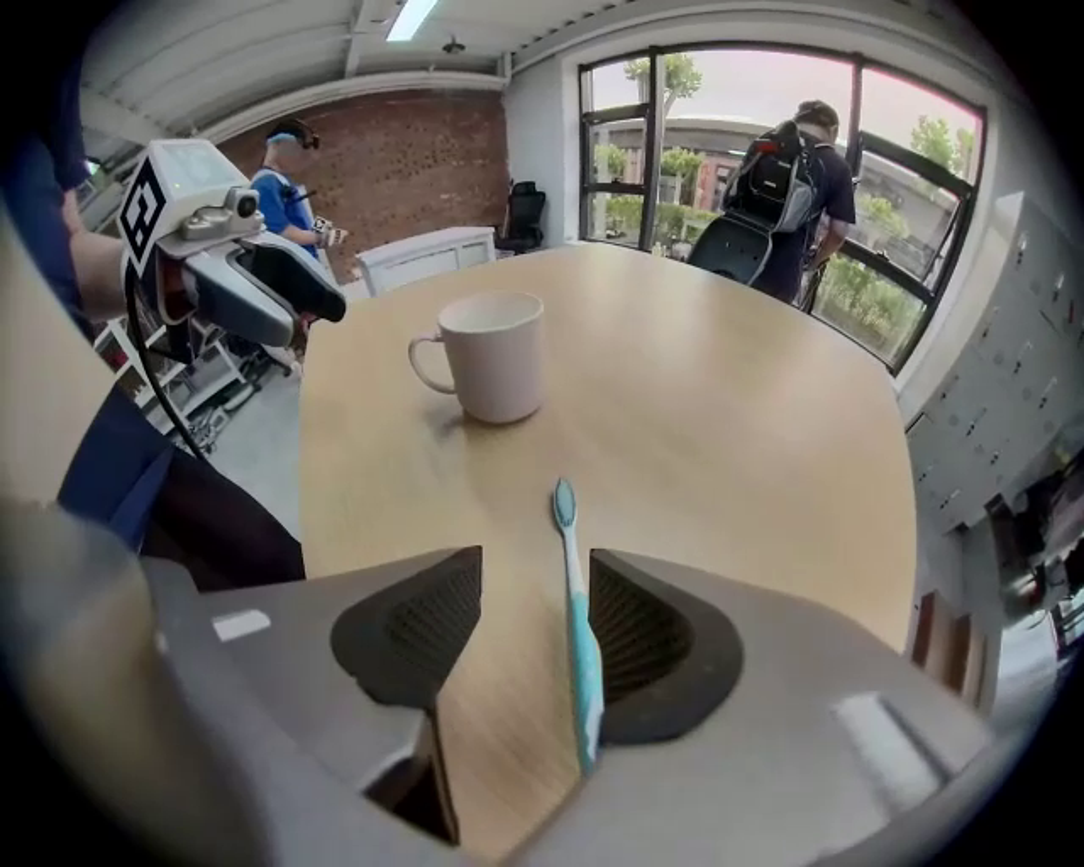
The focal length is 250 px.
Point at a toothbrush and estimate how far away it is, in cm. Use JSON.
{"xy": [585, 654], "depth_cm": 9.8}
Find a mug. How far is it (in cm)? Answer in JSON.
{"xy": [492, 336], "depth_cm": 16.0}
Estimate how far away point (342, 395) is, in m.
0.257
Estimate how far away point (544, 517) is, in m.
0.156
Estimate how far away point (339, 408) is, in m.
0.239
